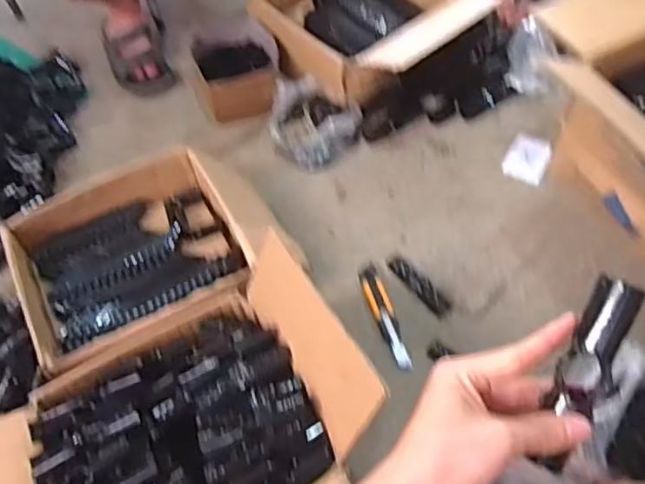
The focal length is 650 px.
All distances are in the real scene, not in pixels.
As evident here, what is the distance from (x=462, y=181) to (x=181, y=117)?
1.878 feet

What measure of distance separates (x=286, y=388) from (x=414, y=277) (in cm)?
34.8

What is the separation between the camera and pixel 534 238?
1104 millimetres

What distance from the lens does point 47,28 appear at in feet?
4.92

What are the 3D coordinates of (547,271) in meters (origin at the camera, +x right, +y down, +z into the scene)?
(0.370, 0.048, 1.075)

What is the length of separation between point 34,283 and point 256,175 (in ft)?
1.45

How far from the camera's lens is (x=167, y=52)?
1403 mm

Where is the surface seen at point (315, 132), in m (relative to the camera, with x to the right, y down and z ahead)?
(-0.013, -0.209, 1.251)

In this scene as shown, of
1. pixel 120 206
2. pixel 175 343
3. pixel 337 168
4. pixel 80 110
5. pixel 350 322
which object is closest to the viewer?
pixel 175 343

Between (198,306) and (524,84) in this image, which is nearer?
(198,306)

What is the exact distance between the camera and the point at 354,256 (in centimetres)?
109.4

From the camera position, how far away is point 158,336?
894 mm

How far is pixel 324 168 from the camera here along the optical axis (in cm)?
122.6

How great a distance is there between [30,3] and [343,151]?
0.90 m

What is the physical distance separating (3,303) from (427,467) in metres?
0.91

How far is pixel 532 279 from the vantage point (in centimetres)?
105.8

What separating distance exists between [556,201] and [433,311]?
1.022 feet

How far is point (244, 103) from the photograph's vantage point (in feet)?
4.13

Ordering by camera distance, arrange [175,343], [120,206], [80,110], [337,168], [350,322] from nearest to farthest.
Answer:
[175,343] < [350,322] < [120,206] < [337,168] < [80,110]

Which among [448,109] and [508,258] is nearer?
[508,258]

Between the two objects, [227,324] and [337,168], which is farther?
[337,168]

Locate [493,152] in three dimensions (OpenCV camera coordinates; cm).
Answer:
(31.9, -16.7, 122.2)

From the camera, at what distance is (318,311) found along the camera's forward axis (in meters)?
0.76
